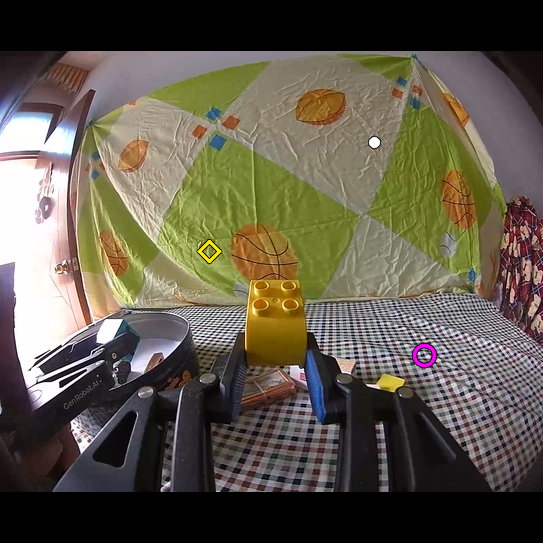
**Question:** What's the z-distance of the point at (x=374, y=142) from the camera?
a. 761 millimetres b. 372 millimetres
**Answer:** b

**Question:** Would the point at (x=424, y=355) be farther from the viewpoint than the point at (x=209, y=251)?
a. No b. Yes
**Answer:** a

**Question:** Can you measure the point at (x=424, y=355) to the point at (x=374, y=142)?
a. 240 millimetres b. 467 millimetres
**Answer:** b

